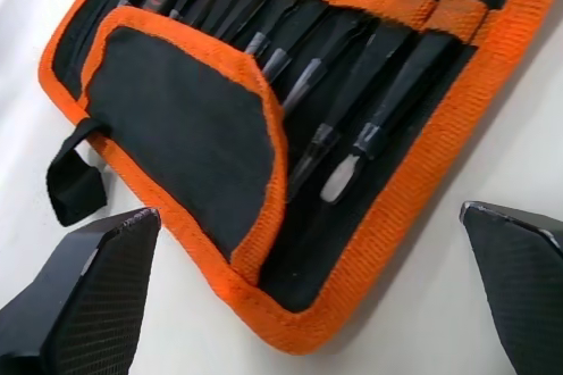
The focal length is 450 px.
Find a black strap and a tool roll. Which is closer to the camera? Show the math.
Black strap: pixel (76, 190), depth ≈ 17.2 cm
Tool roll: pixel (283, 77), depth ≈ 13.8 cm
Compare the depths: 13.8 < 17.2
Closer to the camera: tool roll
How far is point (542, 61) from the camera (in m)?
0.10
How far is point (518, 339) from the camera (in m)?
0.08
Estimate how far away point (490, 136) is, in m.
0.10
